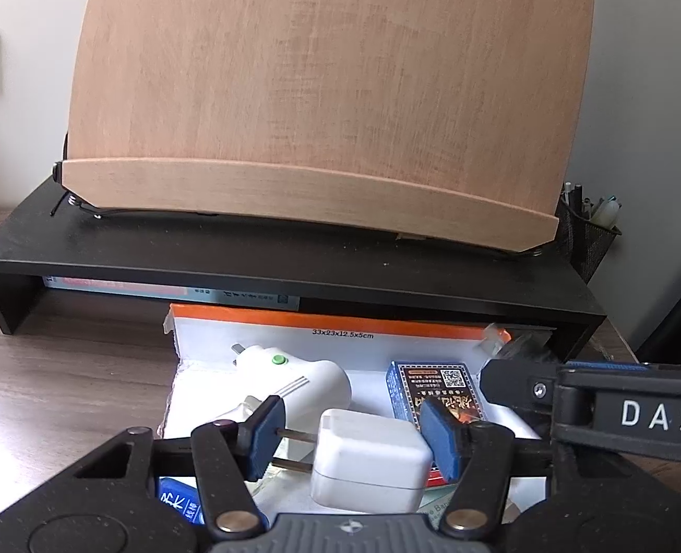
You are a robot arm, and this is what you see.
Q: Let me know how far beyond the white cube charger near (369, 474) the orange-rimmed white cardboard box near (303, 325) sits along the viewing direction.
[A] 13.0cm [B] 6.3cm
A: A
Q: Need the farther of point (454, 133) and point (56, 466) from the camera.
[A] point (454, 133) [B] point (56, 466)
A: A
Q: Which is at less depth: point (357, 127) or point (596, 491)?
[A] point (596, 491) [B] point (357, 127)
A: A
Q: I'd like the distance from the camera to the blue card deck near (431, 385).
[A] 16.6cm [B] 35.1cm [C] 50.9cm [D] 24.2cm
A: D
